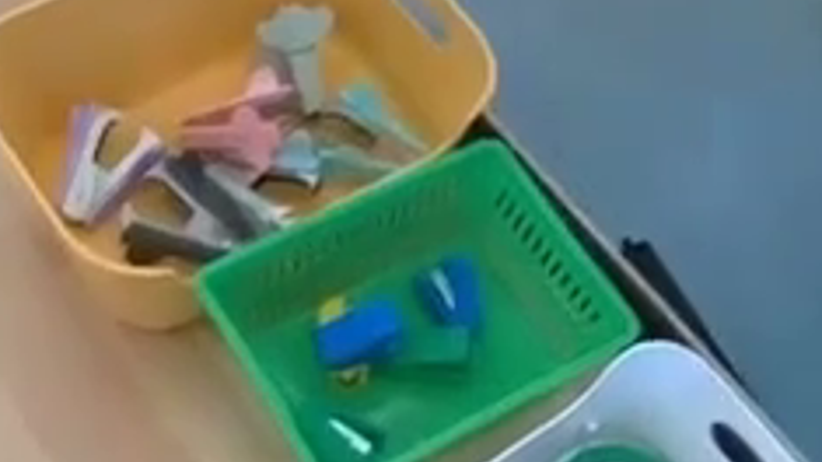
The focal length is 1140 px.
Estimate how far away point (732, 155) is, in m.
1.67
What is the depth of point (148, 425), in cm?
49.1
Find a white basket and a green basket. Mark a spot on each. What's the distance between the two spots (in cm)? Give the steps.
White basket: pixel (659, 400), depth: about 45.9 cm
Green basket: pixel (456, 208), depth: about 51.6 cm
Offset across the image: about 11.6 cm
Depth offset = 51.6 - 45.9 = 5.7 cm
Distance = sqrt(offset across the image^2 + depth offset^2) = sqrt(11.6^2 + 5.7^2) = 12.9 cm
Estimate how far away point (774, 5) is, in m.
1.81
